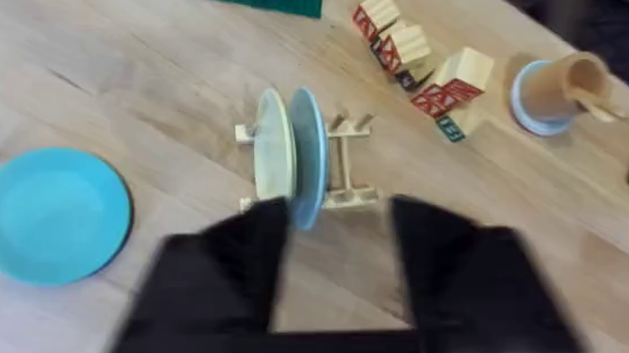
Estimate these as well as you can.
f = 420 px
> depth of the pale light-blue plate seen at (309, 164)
around 305 millimetres
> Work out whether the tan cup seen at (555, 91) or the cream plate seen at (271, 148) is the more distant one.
the tan cup
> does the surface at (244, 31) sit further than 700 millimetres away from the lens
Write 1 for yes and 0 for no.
0
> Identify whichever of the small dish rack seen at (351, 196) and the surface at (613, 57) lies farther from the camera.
the surface at (613, 57)
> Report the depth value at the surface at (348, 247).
around 400 millimetres
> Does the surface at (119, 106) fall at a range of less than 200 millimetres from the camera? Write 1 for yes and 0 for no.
0
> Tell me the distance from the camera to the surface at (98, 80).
around 381 millimetres
